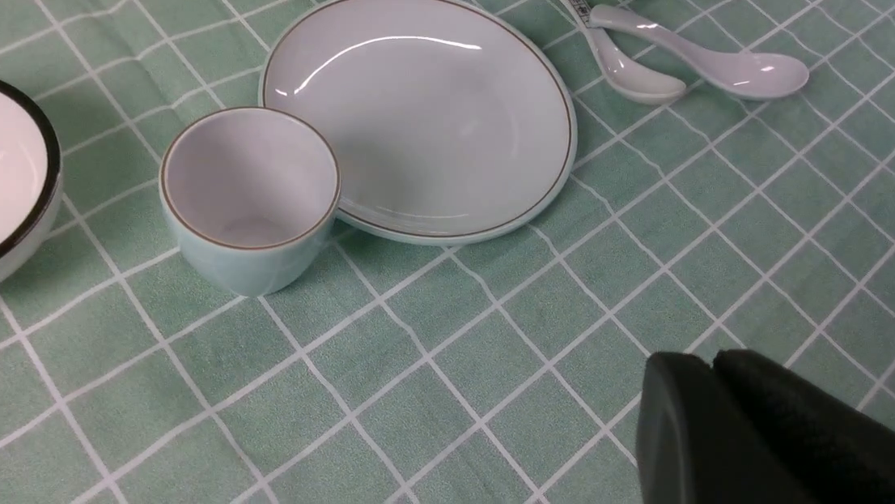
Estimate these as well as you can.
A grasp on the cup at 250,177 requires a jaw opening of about 7.1 cm.
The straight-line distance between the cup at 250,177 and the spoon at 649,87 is 25.2 cm.
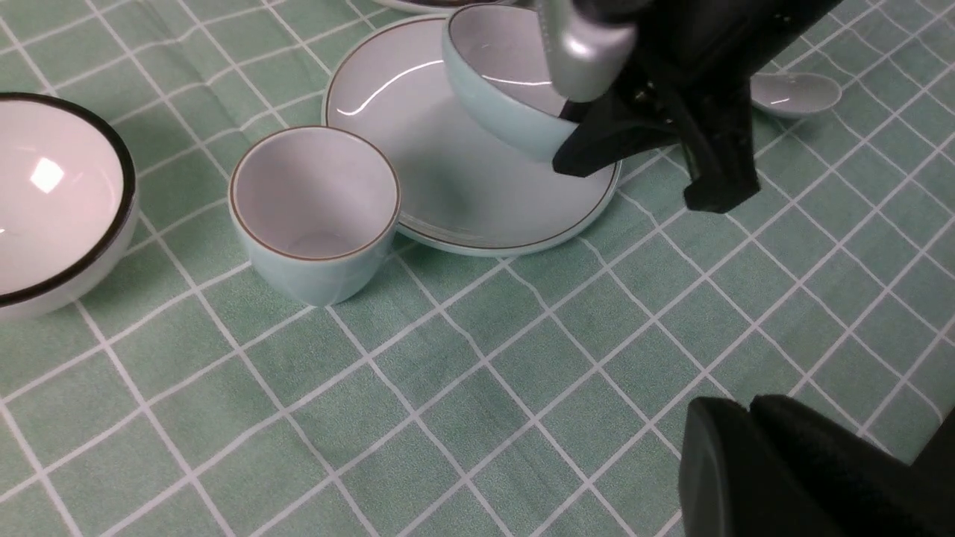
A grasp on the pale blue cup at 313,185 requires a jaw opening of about 7.2 cm.
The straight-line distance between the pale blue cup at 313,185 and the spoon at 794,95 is 33.9 cm.
